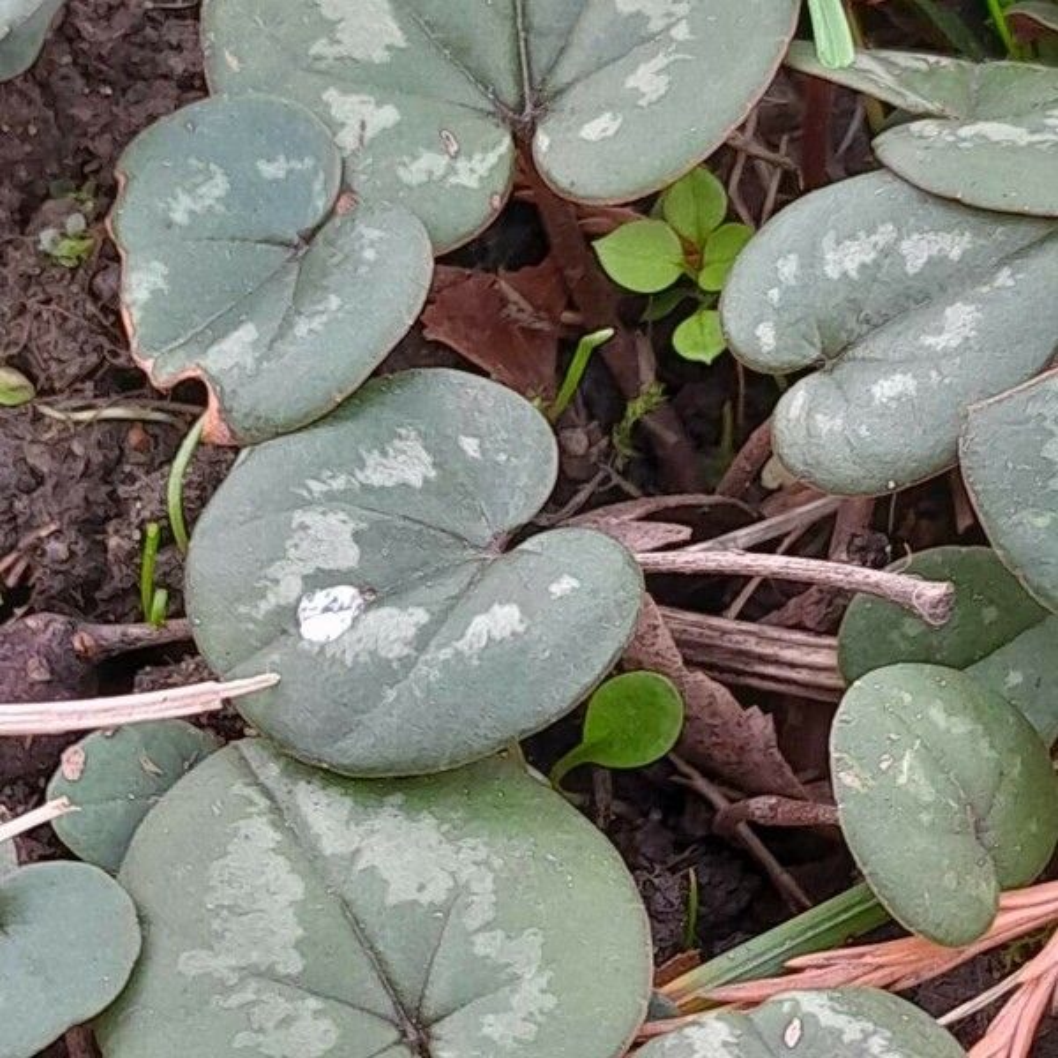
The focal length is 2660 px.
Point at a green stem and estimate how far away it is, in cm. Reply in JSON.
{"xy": [782, 947], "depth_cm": 20.4}
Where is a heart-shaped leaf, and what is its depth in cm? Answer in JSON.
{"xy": [406, 582], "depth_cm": 19.6}
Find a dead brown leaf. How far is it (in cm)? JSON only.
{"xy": [501, 323], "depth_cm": 22.9}
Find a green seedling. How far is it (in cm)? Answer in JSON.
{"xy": [681, 260], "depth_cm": 22.3}
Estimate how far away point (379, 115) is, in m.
0.208
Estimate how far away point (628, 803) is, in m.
0.221
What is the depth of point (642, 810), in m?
0.220
